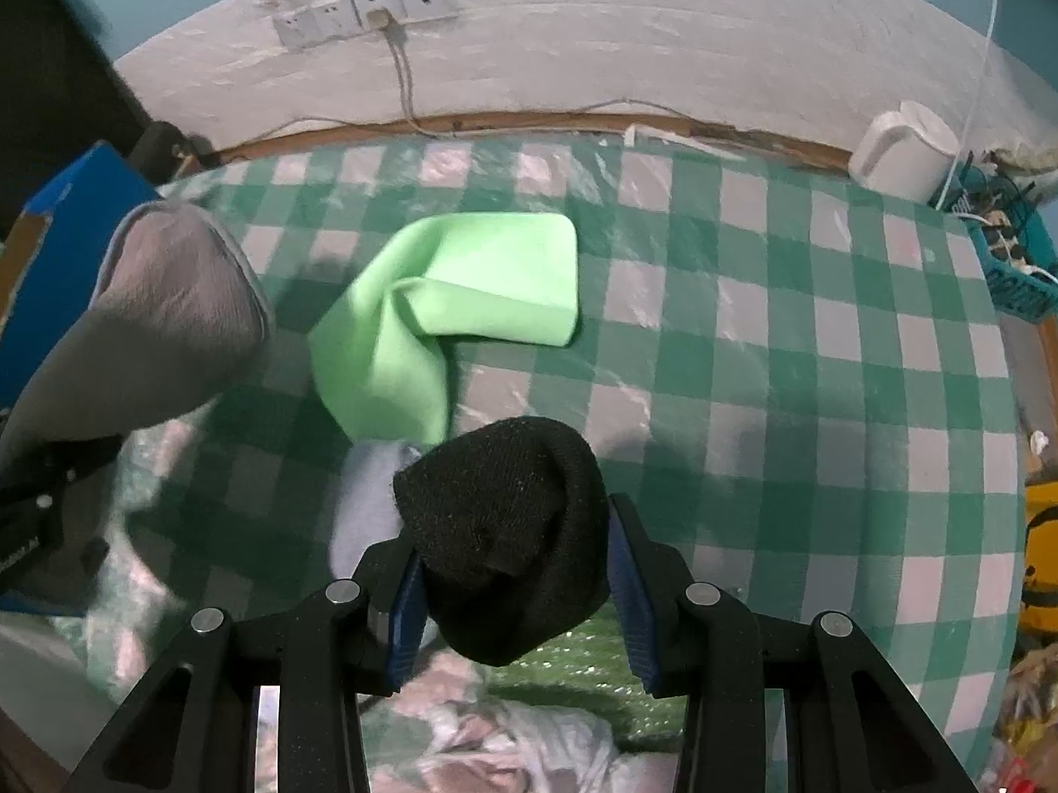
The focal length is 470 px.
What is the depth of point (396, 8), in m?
0.550
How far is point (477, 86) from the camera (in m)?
0.710
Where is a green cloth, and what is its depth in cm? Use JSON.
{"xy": [497, 277], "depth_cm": 23.9}
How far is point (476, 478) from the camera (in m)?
0.097
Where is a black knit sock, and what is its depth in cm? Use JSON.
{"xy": [506, 508], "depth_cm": 9.3}
